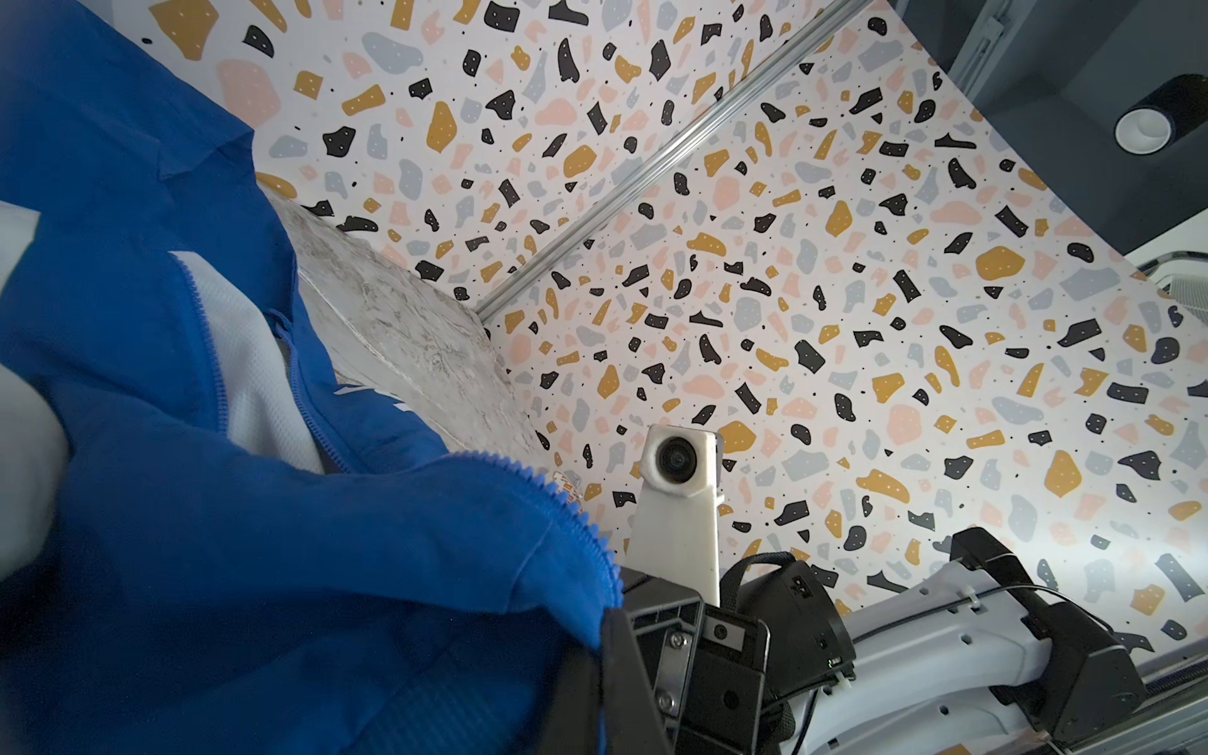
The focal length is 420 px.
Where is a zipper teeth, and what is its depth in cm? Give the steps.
Position in the image: (207, 336)
Endpoints: (182, 260), (227, 430)
Size in the image = sqrt((227 - 182)**2 + (430 - 260)**2) = 176 px
Real size ~ 10.5 cm
Distance from the camera = focal length * real size / size in the image = 420 * 10.5 / 176 = 25.1 cm
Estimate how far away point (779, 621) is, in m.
0.238
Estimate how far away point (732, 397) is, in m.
0.775
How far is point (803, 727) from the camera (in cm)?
26.1
